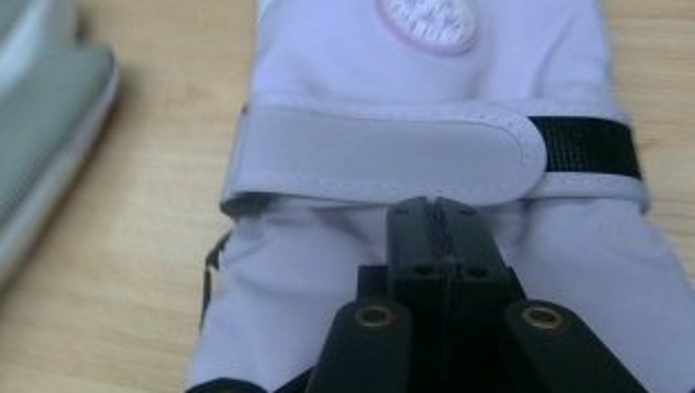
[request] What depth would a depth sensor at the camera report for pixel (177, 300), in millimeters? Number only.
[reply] 135
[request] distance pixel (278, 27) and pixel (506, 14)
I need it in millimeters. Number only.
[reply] 62
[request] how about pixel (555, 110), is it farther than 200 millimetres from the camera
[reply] no
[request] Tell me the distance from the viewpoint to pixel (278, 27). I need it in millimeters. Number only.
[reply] 120
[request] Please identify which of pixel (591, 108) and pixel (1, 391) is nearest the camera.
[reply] pixel (591, 108)
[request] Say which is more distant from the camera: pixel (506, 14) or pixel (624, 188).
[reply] pixel (506, 14)
